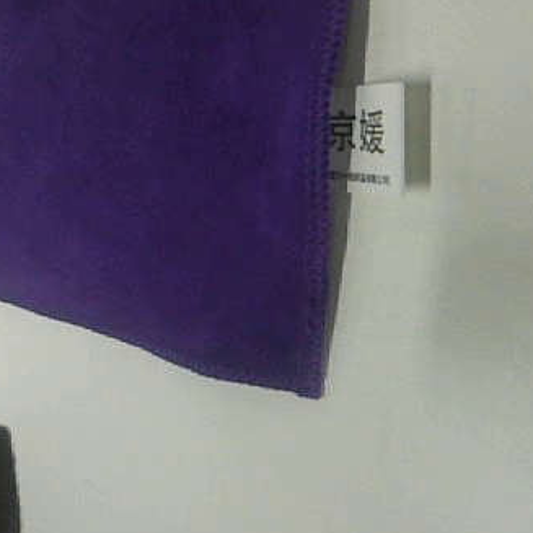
Should the hand be moved left or right to match up with the tag @ (378, 134)?
right
Along the approach direction, how far is the tag @ (378, 134) past the fingertips (centimeters)? Leave out the unit.
6.7
